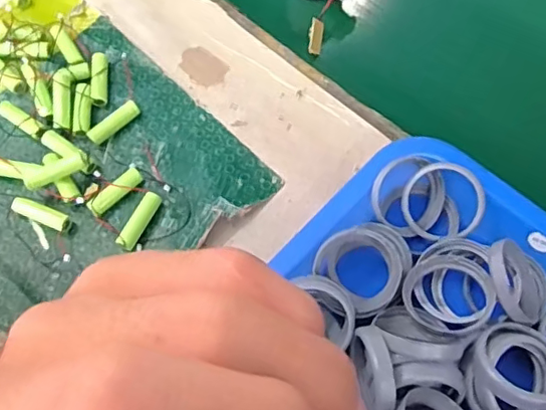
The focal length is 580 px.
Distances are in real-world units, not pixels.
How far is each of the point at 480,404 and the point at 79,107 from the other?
15.42 inches

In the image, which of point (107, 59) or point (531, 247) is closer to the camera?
point (531, 247)

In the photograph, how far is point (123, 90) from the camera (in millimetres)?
526

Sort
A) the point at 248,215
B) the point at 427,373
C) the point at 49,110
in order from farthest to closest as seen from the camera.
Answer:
the point at 49,110 → the point at 248,215 → the point at 427,373

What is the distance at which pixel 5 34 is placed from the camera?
0.53 metres

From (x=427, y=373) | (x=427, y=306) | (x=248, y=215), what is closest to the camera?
(x=427, y=373)

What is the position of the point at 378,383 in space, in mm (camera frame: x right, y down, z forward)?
(64, 108, 348)

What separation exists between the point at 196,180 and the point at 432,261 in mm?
200

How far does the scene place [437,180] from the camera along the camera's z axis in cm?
44.2

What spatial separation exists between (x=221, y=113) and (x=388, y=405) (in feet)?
0.92

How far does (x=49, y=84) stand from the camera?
0.51m

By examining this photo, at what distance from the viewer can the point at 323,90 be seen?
0.51 metres

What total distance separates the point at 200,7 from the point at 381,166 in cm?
25.5

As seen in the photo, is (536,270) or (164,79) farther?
(164,79)

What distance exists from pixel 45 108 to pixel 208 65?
0.488 ft

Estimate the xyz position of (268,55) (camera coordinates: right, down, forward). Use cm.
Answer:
(-0.4, -13.8, 53.1)

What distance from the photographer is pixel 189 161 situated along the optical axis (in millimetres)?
490

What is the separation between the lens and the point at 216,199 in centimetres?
47.0

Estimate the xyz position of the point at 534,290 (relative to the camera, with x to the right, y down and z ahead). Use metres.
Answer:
(0.189, 0.062, 0.417)

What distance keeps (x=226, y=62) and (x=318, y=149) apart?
12.5 cm

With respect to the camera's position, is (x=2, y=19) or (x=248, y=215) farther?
(x=2, y=19)

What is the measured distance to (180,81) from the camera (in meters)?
0.52

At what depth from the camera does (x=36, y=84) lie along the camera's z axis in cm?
50.3
